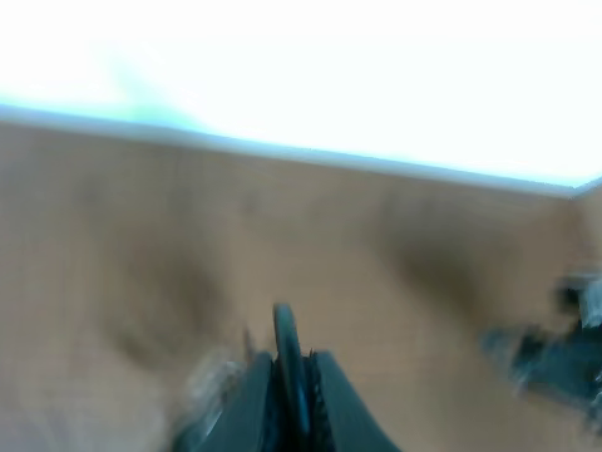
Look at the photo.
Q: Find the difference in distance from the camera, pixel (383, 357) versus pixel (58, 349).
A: 16.1 centimeters.
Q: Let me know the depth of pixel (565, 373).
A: 37.5 centimeters.
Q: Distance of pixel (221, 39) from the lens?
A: 44.0 centimeters.
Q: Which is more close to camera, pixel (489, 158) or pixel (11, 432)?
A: Pixel (11, 432).
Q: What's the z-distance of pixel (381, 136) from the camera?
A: 65.0 centimeters.
